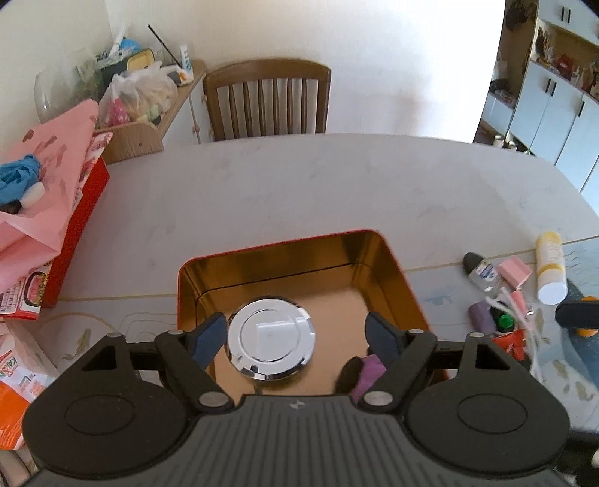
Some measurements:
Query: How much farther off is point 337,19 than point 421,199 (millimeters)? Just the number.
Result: 384
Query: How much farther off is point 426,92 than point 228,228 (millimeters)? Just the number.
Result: 663
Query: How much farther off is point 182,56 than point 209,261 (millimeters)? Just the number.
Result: 438
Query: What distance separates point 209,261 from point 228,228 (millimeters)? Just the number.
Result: 109
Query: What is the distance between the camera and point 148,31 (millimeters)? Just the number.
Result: 646
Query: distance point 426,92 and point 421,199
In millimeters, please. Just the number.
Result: 974
